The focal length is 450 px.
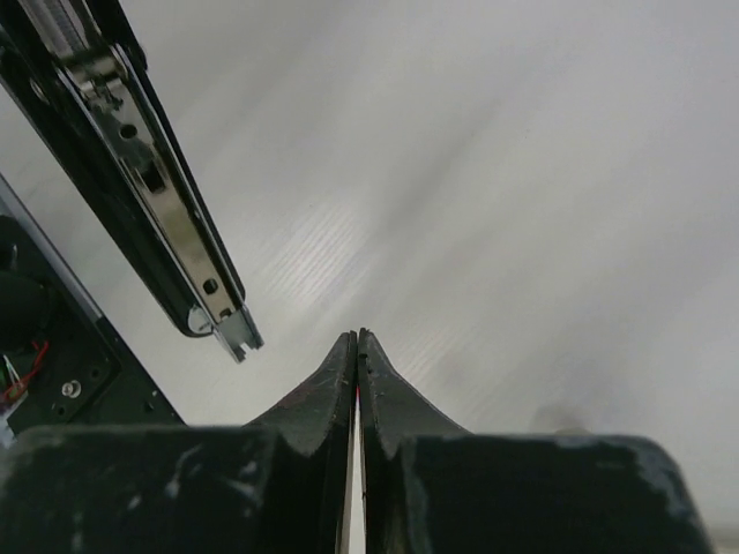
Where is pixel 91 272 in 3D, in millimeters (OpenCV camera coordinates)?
(-232, -7, 374)

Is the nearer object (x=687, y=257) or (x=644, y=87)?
(x=687, y=257)

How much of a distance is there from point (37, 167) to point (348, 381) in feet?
1.489

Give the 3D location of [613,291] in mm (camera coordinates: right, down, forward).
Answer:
(146, 6, 269)

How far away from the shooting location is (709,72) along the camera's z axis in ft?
0.914

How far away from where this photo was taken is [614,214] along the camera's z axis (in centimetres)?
27.7

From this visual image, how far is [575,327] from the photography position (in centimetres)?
27.1

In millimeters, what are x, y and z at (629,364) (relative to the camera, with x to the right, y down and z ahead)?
(151, 48, 259)

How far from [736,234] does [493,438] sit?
0.304 m

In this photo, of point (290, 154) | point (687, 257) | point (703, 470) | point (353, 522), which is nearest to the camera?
point (353, 522)

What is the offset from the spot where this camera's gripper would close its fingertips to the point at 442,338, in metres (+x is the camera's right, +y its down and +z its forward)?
(0.051, 0.017, 0.141)

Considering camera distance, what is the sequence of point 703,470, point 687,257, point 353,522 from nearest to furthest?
1. point 353,522
2. point 703,470
3. point 687,257

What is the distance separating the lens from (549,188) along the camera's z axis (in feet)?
0.952

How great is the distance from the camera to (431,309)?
295 mm

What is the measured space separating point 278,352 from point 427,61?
23.7 cm

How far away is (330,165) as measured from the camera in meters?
0.335

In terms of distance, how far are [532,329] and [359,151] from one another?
0.173m

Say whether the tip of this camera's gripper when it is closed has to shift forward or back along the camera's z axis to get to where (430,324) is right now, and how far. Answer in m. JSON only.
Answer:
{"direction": "forward", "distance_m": 0.145}

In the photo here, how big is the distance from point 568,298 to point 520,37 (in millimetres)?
187

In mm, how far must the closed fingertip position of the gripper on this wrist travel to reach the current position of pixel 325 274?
175

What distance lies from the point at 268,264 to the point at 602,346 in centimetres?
22.8

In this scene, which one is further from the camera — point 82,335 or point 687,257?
point 82,335

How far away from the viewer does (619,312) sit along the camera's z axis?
10.48 inches

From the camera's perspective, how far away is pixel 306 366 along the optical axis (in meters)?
0.310

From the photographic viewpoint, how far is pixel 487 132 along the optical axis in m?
0.308

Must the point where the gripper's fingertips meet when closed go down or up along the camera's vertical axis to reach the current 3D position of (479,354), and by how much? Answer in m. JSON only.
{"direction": "down", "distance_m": 0.026}

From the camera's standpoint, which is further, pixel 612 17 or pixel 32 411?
pixel 32 411
